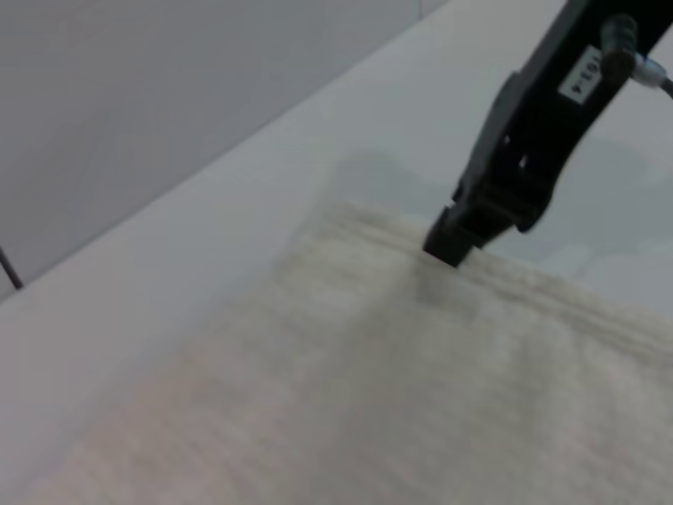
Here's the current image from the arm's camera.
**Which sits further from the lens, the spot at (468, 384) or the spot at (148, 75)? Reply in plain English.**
Looks like the spot at (148, 75).

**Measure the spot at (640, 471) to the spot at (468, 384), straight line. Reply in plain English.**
Close to 0.072 m.

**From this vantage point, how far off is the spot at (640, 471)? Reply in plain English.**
About 0.239 m from the camera.

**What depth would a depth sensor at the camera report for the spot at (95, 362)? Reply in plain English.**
I'd estimate 0.320 m.

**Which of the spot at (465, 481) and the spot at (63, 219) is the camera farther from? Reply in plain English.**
That would be the spot at (63, 219).

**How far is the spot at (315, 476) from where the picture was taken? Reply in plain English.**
Estimated at 0.255 m.

